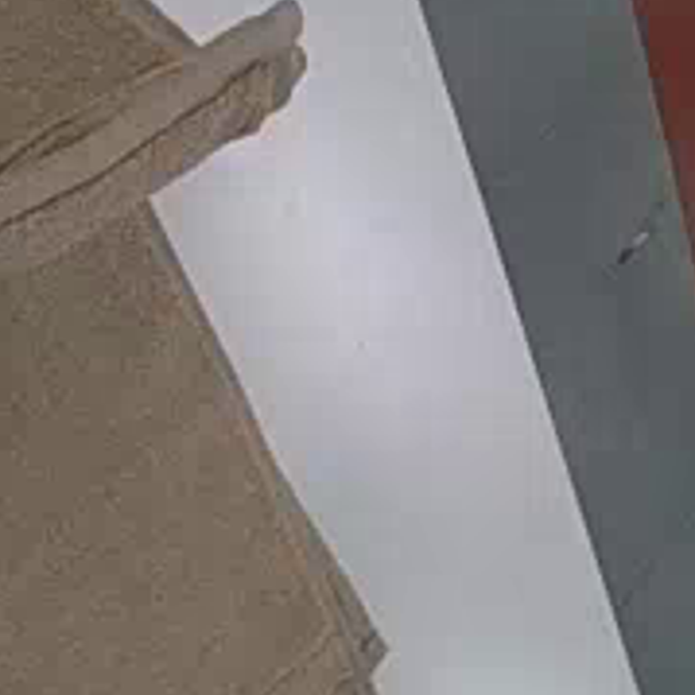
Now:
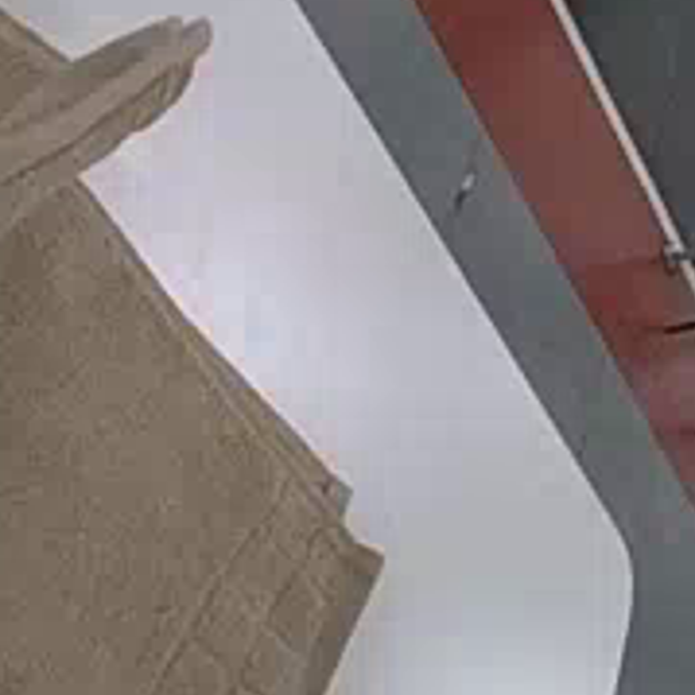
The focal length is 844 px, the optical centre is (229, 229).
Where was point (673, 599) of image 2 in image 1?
out of view
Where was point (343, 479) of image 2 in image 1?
[382, 636]
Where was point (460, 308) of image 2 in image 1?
[549, 487]
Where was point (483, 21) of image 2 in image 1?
out of view
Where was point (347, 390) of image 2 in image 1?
[412, 553]
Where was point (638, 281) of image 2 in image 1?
out of view
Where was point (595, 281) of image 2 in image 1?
out of view
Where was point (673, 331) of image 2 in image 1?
out of view
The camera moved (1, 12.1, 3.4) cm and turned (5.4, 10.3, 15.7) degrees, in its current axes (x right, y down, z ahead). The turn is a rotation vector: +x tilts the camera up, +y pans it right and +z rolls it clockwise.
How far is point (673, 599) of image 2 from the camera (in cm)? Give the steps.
In image 1: out of view, so can't triangulate
Estimated depth ≈ 259.0 cm
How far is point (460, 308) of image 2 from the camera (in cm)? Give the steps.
In image 1: (549, 487)
Lens distortion: small
Corrected for the turn = (549, 487) rotated by (-5.4, -10.3, -15.7) degrees = (458, 484)
Shift in y = 484 - 308 = 176 px
Pixels from centre = 484 - 229 = 255 px
Depth = (focal length * move down - pixels from centre * move ahead) / shift = (844 * 12.1 - 255 * 3.4) / 176 = (10212.4 - 867) / 176 = 9345.4 / 176 = 53.1 cm
